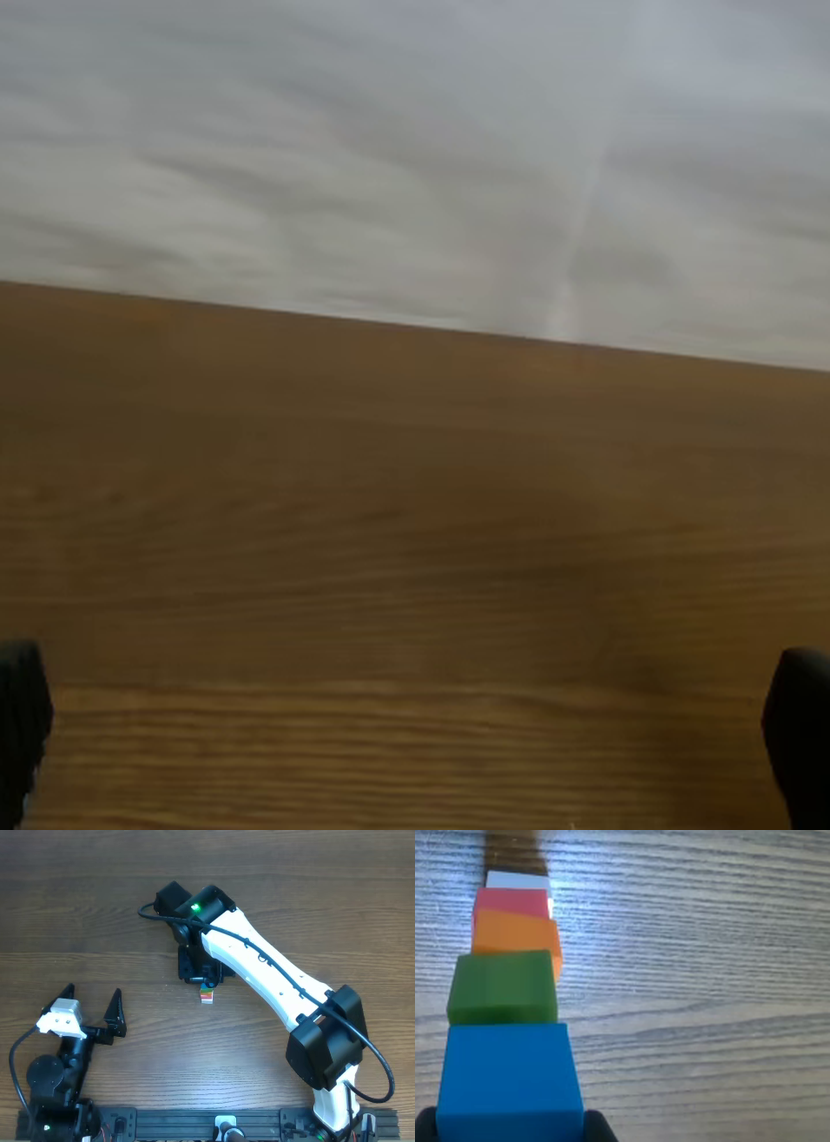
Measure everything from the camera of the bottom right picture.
Find the distance between the blue cube at pixel (507,1110) and the camera. Measure in m. No need to be exact. Just the number.
0.08
What's the camera depth reading for the surface at (600,941) (m)? No need to be exact. Just the number.
0.22
More than 0.4 m between the camera and the surface at (423,854)? Yes or no?
No
Which of the surface at (711,1135) and the surface at (810,999) is the camera farther from?
surface at (711,1135)
Checking: how far is the blue cube at pixel (507,1110) from the surface at (661,1014) (m)? No need to be exact. Just the number.
0.17
Tell me which of the surface at (561,1067) and the surface at (661,1014) is more distant from the lens.
surface at (661,1014)
distance camera the surface at (751,1006)
Measure in m. No need to be exact. Just the number.
0.26
Taking depth into account, what's the distance between the surface at (751,1006) and the surface at (711,1135) (m)? No need to be exact. Just the number.
0.09
